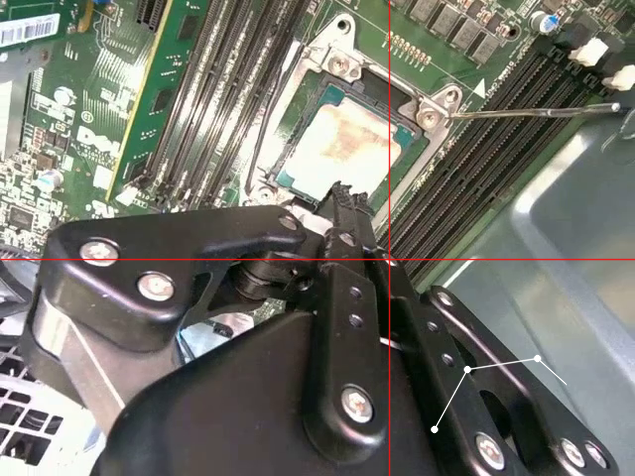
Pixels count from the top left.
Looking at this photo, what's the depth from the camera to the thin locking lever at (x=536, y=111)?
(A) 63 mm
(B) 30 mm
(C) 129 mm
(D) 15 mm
C
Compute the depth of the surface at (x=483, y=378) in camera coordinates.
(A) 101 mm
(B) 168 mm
A
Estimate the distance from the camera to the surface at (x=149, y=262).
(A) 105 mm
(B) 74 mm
B
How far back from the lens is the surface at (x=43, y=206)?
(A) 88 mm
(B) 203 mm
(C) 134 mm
B
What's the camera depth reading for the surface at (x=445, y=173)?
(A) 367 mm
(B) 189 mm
B
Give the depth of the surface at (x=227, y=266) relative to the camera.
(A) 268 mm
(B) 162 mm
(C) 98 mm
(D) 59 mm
C
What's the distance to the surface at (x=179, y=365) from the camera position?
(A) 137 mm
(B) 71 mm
B
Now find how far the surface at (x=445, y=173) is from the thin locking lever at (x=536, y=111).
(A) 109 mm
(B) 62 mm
B
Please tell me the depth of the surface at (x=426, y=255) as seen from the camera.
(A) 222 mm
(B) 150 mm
A
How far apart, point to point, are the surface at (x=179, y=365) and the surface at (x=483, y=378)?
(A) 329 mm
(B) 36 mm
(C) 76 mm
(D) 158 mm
C
